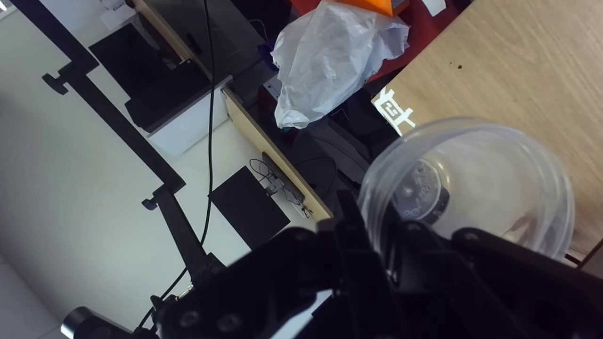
### Say the depth of the spot at x=25, y=82. Answer in a sentence.
That's 278 cm.

### Which is further into the scene, the spot at x=222, y=308 or the spot at x=350, y=155? Answer in a sentence.
The more distant is the spot at x=350, y=155.

### Quick check: how far is the spot at x=74, y=114 from the spot at x=263, y=28? Tell me briefly.
Around 166 cm, point to point.

### Is the spot at x=74, y=114 more than 400 cm from where the picture was taken? Answer yes or no.
No.

